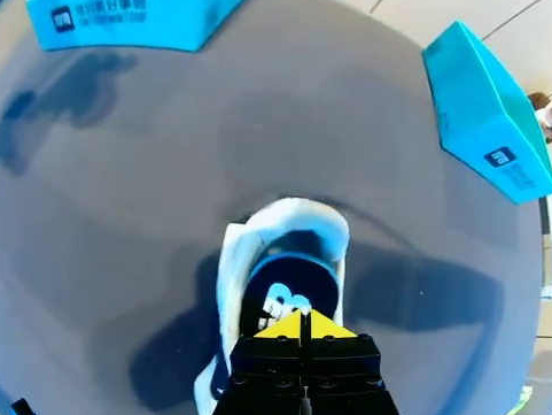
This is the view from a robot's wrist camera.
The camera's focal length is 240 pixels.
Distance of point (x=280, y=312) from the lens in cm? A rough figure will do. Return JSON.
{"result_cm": 14}
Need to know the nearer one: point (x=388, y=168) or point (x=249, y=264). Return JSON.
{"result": "point (x=249, y=264)"}
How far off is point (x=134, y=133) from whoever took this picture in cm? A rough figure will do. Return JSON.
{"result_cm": 22}
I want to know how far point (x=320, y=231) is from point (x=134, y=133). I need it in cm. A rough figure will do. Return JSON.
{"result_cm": 23}
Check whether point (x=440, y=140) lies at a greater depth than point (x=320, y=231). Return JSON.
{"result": true}
